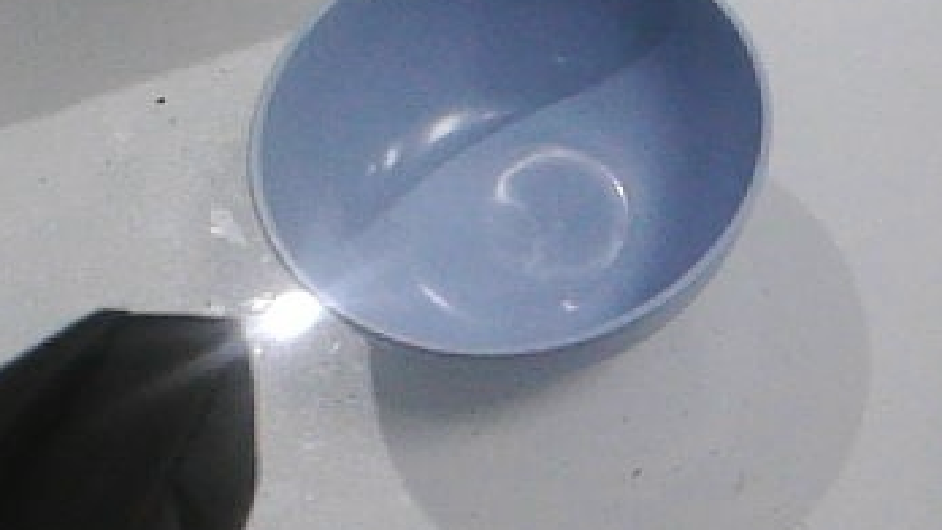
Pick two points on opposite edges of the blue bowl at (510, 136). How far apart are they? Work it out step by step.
Actual span: about 13.1 cm
Edges: (253, 143), (764, 143)
Span in pixels = 764 - 253 = 511 px
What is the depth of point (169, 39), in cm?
43.5
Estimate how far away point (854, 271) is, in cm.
37.2
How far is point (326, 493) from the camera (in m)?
0.344
